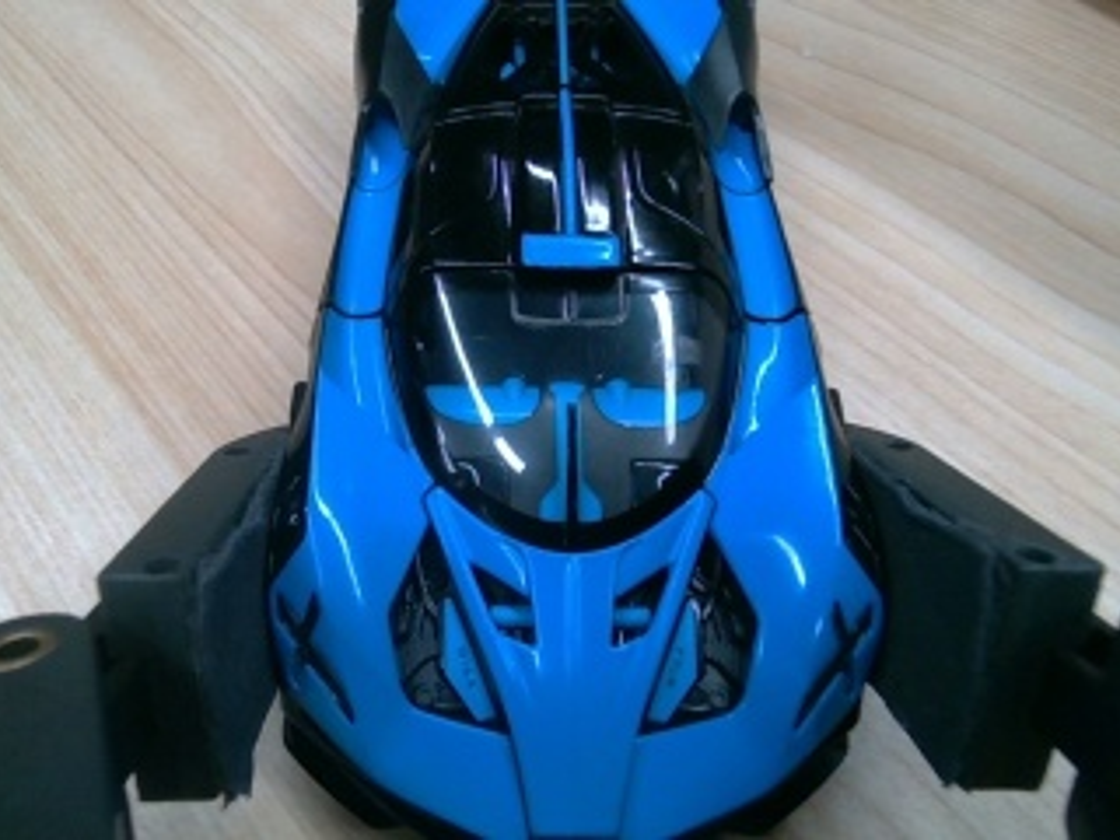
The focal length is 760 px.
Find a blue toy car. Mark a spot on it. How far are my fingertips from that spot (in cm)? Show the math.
Where the fingertips would meet: pixel (555, 464), depth ≈ 11.2 cm
Blue toy car: pixel (575, 610), depth ≈ 6.9 cm
Forward = object depth − fingertip depth = 6.9 − 11.2 = -4.3 cm
Right of the fingertips ≈ -0.2 cm
Down from the fingertips ≈ 1.1 cm
Total distance = √(forward² + right² + down²) = √((-4.3)² + (-0.2)² + 1.1²) = 4.4 cm
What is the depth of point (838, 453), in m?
0.077
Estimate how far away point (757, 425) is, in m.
0.077
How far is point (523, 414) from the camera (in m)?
0.076
